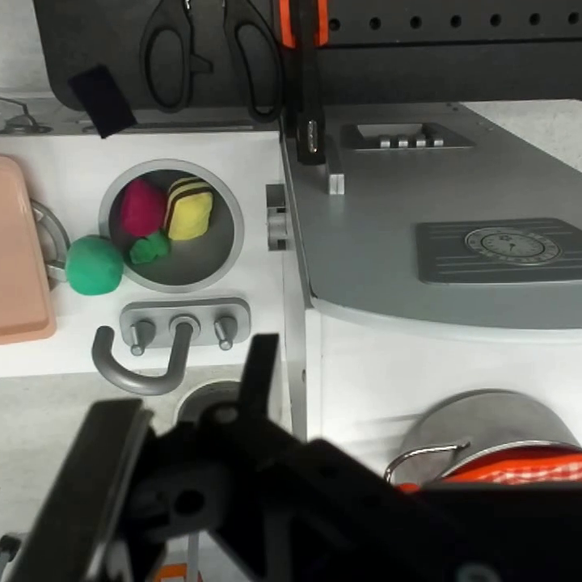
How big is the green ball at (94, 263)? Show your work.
True size ≈ 6.5 cm
Endpoints: (94, 236), (94, 294)
Size in the image = 294 - 236 = 58 px
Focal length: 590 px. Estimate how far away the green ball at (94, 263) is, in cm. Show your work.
Distance = focal length × true size / size in the image = 590 × 6.5 / 58 = 66.1 cm
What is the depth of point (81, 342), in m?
0.74
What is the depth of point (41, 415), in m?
1.34
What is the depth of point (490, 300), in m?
0.30
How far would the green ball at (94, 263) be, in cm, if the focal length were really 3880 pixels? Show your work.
Distance = focal length × true size / size in the image = 3880 × 6.5 / 58 = 434.8 cm
